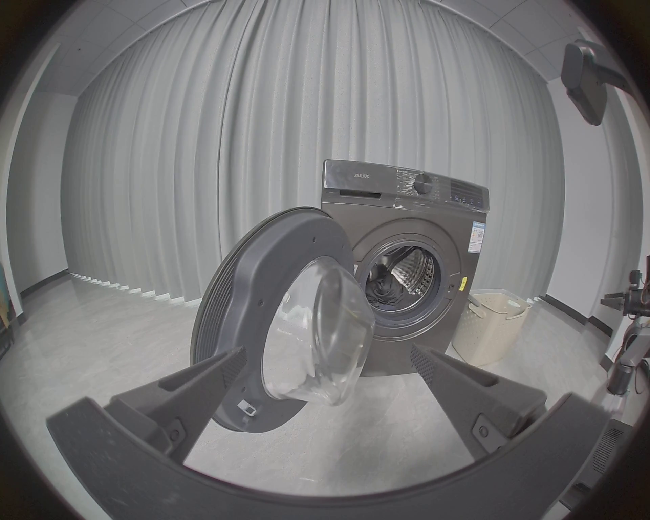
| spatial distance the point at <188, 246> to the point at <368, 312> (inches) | 49.9 |
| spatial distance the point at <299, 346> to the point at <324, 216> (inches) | 8.3 |
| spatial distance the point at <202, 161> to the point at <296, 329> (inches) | 47.7 |
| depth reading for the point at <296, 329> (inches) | 9.0 |
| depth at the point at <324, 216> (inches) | 11.9 |
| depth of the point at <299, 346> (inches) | 9.0 |
